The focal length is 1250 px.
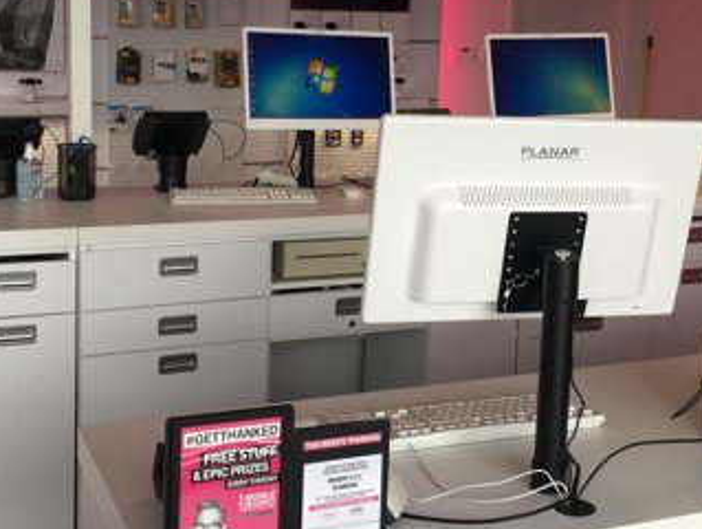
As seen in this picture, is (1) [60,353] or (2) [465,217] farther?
(1) [60,353]

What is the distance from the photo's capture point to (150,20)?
6.66m

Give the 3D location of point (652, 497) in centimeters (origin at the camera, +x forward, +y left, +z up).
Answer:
(211, -51, -39)

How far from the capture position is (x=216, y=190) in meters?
4.40

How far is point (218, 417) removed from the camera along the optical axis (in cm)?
174

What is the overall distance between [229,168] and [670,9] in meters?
3.33

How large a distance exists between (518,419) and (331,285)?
5.84 feet

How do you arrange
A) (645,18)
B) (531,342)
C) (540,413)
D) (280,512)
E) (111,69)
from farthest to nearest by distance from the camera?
(645,18)
(111,69)
(531,342)
(540,413)
(280,512)

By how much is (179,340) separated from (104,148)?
301 cm

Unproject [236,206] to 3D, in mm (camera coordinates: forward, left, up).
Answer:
(4241, 380, 198)

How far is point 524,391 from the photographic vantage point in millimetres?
2610

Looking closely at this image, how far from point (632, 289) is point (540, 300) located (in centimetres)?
19

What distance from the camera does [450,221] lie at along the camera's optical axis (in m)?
2.08

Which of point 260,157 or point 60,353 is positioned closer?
point 60,353

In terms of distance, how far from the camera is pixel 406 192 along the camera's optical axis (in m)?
2.06

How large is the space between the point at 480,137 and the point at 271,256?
2084 millimetres

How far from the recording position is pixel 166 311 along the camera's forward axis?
154 inches

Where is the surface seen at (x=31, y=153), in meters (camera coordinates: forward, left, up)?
(4.34, 1.07, 0.38)

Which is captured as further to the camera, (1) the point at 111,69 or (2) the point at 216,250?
(1) the point at 111,69

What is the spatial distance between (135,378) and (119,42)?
10.5ft

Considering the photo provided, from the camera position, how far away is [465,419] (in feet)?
7.82

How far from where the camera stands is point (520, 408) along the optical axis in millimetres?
2444

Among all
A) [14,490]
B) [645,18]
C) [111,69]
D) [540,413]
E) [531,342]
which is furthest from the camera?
[645,18]
